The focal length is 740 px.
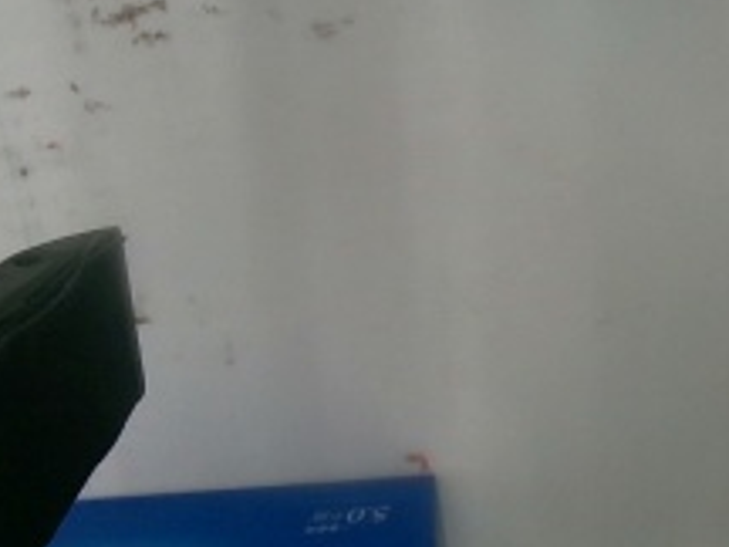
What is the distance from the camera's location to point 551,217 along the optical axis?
296 mm

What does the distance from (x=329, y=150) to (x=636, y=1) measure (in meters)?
0.134

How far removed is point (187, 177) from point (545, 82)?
15.0cm

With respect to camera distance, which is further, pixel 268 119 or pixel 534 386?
pixel 534 386

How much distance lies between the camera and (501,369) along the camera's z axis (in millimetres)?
316

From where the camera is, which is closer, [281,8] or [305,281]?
[281,8]

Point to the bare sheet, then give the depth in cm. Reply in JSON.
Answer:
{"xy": [416, 163], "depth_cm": 29.5}

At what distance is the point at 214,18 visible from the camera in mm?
286

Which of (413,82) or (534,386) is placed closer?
(413,82)

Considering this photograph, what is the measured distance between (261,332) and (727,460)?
0.701ft

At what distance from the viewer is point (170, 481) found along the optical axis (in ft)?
1.130

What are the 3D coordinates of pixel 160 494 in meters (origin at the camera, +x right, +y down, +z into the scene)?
(-0.091, 0.099, 0.345)

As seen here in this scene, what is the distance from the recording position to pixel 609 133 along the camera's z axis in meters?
0.285

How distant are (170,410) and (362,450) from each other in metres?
0.087

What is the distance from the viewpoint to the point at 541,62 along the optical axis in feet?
0.917

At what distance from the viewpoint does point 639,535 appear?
333mm

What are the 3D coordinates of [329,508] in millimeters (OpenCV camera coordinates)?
(-14, 98, 317)

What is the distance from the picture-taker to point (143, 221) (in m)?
0.311
